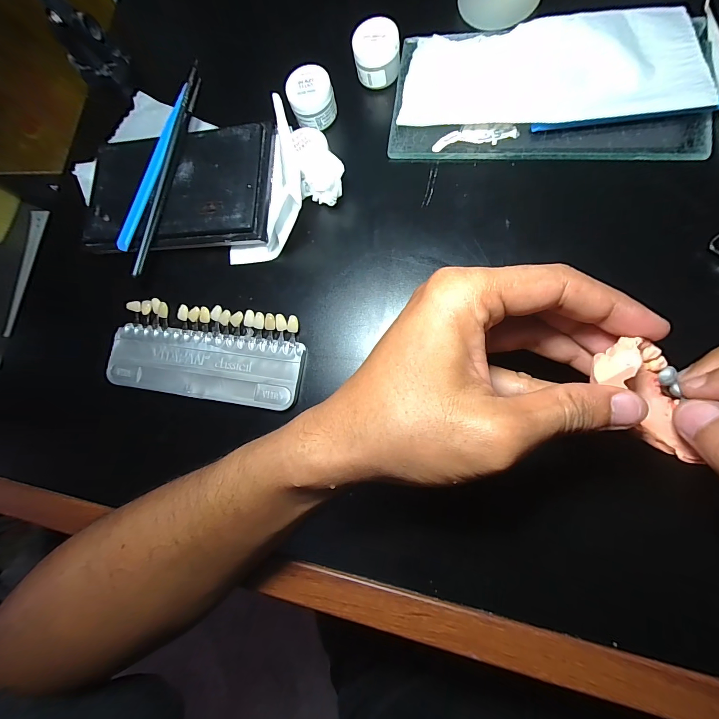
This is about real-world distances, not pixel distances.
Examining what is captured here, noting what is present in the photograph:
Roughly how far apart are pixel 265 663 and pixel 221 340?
121.2 cm

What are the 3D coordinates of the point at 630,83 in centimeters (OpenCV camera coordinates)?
(17.5, -17.8, 22.0)

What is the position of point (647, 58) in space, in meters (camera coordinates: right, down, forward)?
(0.187, -0.195, 0.221)

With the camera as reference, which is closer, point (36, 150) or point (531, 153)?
point (531, 153)

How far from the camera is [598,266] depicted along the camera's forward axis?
217 mm

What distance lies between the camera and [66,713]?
176mm

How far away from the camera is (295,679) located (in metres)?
1.008

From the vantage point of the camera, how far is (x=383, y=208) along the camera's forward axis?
24.9cm

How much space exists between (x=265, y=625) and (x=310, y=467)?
3.983 feet

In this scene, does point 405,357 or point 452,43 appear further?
point 452,43

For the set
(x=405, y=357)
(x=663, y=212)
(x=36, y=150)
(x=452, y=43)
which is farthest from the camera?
(x=36, y=150)

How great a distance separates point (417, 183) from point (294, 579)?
0.916 feet

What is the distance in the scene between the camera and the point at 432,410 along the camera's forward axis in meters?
0.126

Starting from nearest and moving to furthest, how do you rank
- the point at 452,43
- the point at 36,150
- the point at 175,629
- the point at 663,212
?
the point at 175,629, the point at 663,212, the point at 452,43, the point at 36,150

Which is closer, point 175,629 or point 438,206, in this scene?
point 175,629

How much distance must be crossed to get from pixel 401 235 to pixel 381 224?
0.056 feet

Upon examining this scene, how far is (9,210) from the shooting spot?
62.5 centimetres

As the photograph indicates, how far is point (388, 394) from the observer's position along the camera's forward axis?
0.132 meters

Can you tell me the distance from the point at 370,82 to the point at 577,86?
0.465 feet

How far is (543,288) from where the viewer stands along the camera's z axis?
0.133 metres

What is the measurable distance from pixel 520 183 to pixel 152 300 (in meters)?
0.277

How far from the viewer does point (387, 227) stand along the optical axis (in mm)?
245

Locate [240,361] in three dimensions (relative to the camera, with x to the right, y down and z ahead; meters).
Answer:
(-0.083, 0.002, 0.238)
